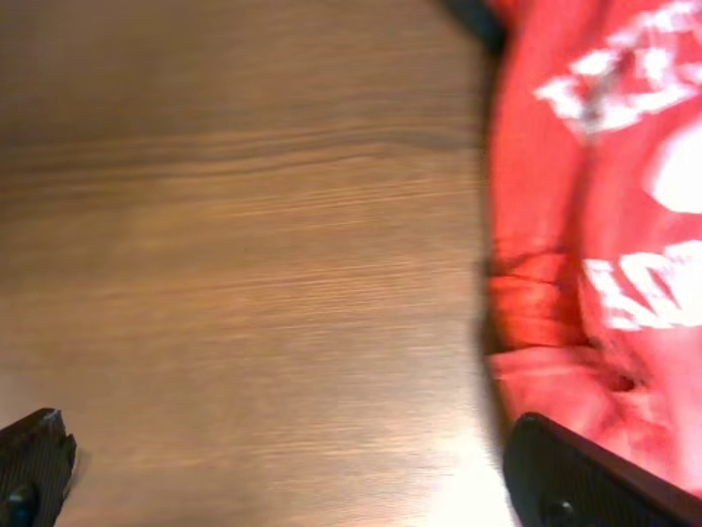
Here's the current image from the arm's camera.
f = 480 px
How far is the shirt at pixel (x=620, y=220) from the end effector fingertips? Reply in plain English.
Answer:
Around 24.4 cm, I'd say.
